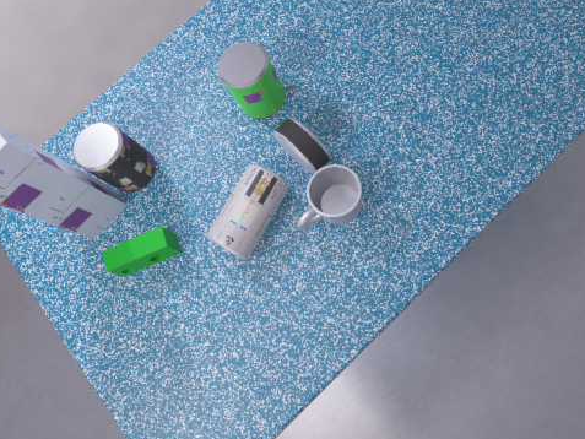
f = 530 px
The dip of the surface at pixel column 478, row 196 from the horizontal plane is 0°.
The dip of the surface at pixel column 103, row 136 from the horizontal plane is 0°.
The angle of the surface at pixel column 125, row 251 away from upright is 90°.
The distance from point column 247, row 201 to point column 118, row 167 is 7.5 inches.
